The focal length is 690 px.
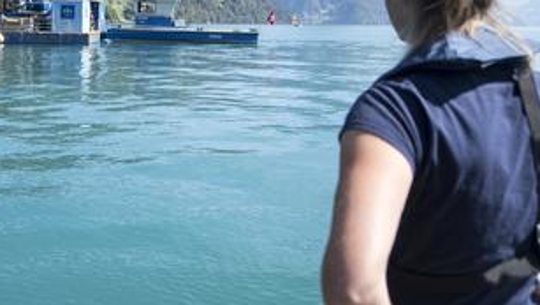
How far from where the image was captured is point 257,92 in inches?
1180

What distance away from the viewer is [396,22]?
1.96 meters

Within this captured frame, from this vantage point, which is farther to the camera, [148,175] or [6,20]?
[6,20]

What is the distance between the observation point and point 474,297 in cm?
185

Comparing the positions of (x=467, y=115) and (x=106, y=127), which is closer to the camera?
(x=467, y=115)

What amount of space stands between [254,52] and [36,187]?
56447 mm

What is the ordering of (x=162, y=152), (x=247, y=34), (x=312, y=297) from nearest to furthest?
(x=312, y=297), (x=162, y=152), (x=247, y=34)

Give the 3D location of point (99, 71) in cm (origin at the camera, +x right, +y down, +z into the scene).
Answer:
(-947, -448, 3752)

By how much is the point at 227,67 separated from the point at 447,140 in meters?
43.3

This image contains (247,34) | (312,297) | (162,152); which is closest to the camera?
(312,297)

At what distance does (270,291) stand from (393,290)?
6216 millimetres

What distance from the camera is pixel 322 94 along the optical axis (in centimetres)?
3062

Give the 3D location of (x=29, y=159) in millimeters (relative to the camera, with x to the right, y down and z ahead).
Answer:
(-5028, 145, 14190)

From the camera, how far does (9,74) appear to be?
110 ft

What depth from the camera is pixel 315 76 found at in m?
41.1

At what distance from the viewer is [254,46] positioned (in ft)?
256

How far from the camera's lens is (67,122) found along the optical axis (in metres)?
19.6

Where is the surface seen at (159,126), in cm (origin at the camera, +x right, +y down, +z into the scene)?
(-317, -76, 1950)

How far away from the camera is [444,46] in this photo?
1719 mm

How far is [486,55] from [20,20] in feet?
220

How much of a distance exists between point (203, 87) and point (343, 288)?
30118 millimetres

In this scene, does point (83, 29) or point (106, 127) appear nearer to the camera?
point (106, 127)

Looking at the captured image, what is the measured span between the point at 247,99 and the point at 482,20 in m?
25.3
